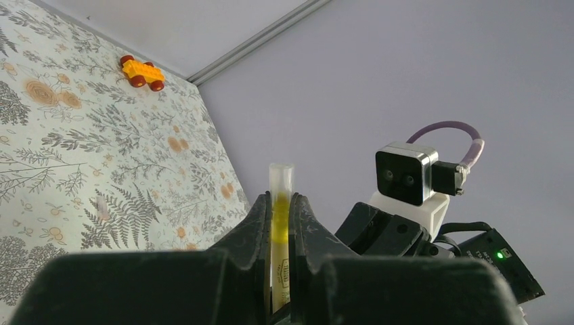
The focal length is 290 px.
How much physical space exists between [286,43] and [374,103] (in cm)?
31.6

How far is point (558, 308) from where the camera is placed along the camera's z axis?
26.67 inches

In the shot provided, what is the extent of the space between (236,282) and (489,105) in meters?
0.870

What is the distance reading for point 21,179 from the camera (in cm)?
32.0

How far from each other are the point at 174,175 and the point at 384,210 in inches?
18.22

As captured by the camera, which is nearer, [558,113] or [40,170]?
[40,170]

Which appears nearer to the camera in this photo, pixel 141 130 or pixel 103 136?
pixel 103 136

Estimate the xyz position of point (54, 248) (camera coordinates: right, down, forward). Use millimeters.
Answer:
(-258, 92, 317)

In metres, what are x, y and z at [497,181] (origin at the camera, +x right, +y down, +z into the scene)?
(0.519, 0.040, 0.716)

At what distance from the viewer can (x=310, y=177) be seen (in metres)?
0.838

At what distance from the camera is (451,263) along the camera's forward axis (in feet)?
0.110

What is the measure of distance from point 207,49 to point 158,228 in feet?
1.834

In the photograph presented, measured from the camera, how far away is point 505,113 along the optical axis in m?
0.715

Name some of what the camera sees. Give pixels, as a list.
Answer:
- clear cap (281, 177)

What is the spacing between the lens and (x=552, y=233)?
0.683 meters

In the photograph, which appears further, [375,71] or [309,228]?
[375,71]

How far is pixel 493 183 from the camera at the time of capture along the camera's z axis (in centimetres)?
71.8

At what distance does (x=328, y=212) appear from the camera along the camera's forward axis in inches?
32.38
